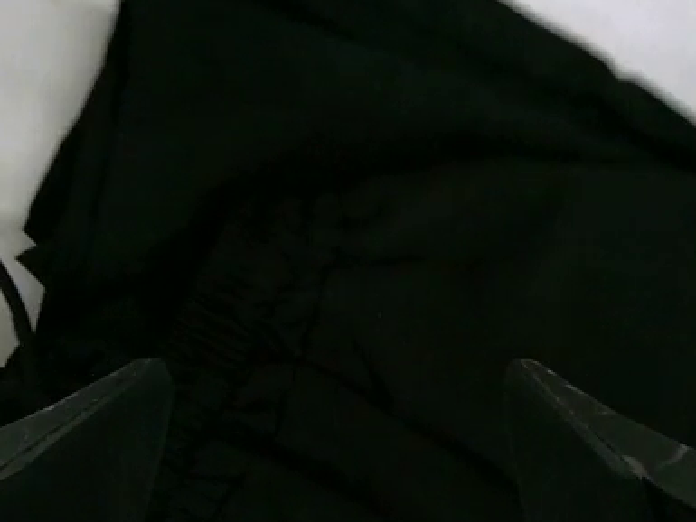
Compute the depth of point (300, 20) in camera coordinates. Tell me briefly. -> Looks like 9.9 inches.
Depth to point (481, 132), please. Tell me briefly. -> About 10.2 inches.
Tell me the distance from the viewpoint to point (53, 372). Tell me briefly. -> 9.2 inches.
